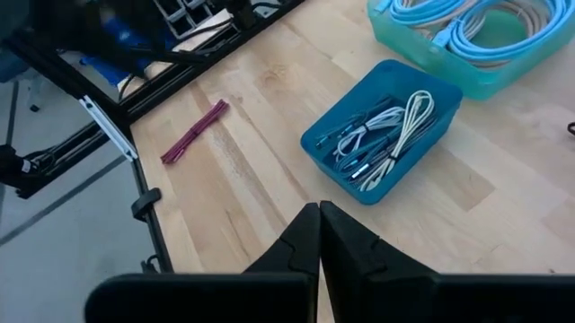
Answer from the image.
How long would a straight line from pixel column 277, row 109 to pixel column 199, row 212 be, in centimetres? around 22.6 cm
What depth does the camera see pixel column 232, row 195 at, in centimetres? around 47.6 cm
delta depth pixel column 199, row 212 vs pixel column 234, row 264, in centimetres? around 6.6 cm
Of the two, pixel column 165, row 59 and pixel column 277, row 109, which one is farther back? pixel column 165, row 59
Pixel column 423, row 150 and pixel column 201, row 74: which one is nearer to the camera? pixel column 423, row 150
How far is pixel column 234, row 264 away from pixel column 423, row 150, in centimetres? around 30.2 cm
